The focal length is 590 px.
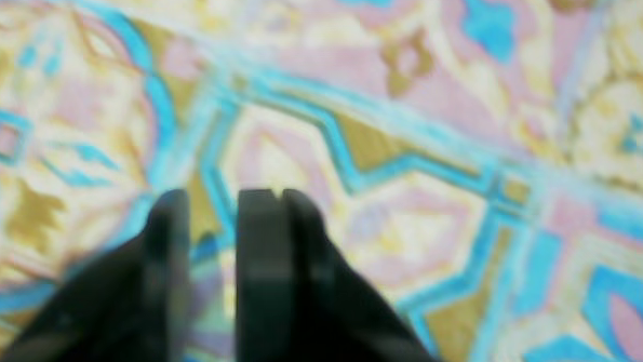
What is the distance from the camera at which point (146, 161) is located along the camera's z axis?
145 mm

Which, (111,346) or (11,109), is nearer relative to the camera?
(111,346)

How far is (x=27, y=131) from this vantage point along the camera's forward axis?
14.4 centimetres

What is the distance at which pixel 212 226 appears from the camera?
0.468ft

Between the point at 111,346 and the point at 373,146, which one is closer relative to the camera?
the point at 111,346

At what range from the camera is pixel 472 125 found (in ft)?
0.505

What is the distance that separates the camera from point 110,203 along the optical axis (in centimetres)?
14.1

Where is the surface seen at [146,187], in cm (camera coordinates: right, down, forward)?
(-4.4, 0.1, 14.3)

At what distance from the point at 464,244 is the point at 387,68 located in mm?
48

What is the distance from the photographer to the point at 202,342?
5.38 inches

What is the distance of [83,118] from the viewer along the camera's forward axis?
0.479 ft

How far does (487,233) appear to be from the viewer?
148 millimetres

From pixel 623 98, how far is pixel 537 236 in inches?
1.57

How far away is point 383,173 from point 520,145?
34 millimetres

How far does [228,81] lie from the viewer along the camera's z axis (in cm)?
15.2

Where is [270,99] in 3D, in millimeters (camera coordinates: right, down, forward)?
(-13, -20, 151)

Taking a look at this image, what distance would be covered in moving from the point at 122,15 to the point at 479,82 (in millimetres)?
92

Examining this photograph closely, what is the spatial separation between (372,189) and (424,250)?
1.9 centimetres

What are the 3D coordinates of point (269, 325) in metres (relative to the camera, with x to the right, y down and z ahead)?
(-0.008, 0.023, 0.092)

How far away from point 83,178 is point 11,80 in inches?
1.30
